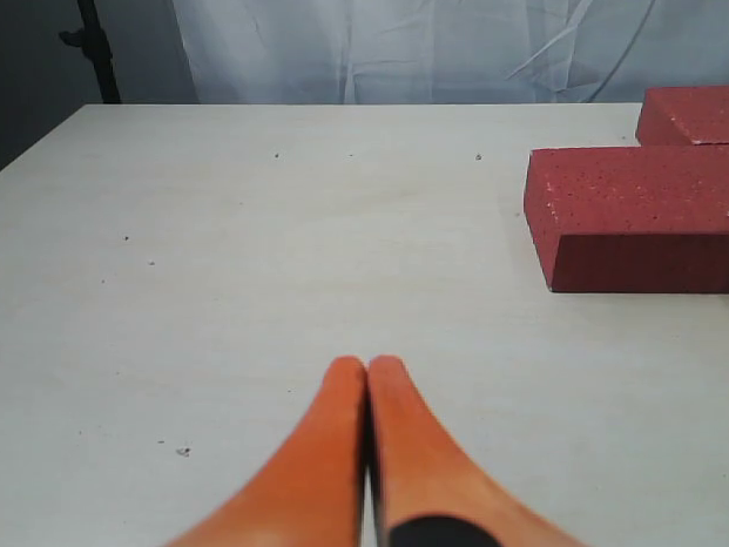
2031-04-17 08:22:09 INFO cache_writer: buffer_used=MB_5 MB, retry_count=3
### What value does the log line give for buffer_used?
The log line gives buffer_used as MB_5 MB.

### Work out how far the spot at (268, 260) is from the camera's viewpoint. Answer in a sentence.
The spot at (268, 260) sits about 17.2 inches away.

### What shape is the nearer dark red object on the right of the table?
It is a rectangular block with flat faces and straight edges.

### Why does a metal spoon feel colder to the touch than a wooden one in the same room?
Metal conducts heat away from your hand faster than wood does, so it feels colder.

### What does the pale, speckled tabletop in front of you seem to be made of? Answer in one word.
Wood

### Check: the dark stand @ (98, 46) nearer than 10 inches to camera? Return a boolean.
False

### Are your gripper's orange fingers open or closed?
Closed, with tips together

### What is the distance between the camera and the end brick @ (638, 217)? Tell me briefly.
Estimated at 14.7 inches.

